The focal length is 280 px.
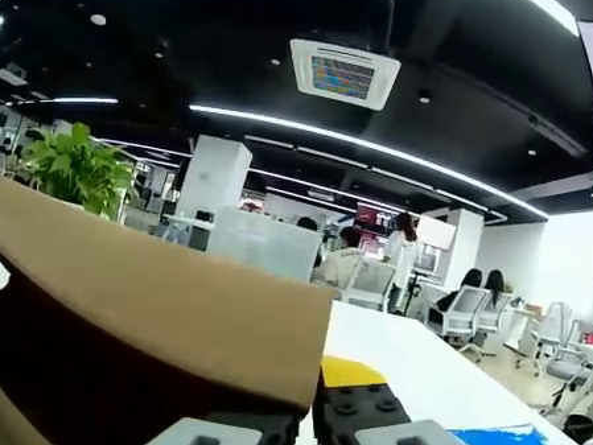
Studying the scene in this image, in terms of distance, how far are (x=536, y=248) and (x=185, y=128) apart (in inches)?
276.31

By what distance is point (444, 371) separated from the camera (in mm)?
490

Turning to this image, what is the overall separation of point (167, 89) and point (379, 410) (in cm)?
461.7

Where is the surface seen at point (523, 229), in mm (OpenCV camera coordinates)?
(4312, 92, 3982)

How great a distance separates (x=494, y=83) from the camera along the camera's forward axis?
6.212 feet

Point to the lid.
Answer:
(149, 304)

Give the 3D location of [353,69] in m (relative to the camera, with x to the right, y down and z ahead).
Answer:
(0.512, -1.395, 2.217)

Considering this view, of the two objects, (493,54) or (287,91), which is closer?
(493,54)

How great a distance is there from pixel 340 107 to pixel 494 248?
4.210m

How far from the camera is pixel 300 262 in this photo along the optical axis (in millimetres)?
1137

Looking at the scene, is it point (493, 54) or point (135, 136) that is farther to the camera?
point (135, 136)

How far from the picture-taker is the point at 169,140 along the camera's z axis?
191.95 inches

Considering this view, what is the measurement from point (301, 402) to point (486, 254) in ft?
20.224

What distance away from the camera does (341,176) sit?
5032mm

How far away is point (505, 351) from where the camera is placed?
3292 millimetres

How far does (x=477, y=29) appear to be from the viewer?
1.407m

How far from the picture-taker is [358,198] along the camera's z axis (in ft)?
16.282
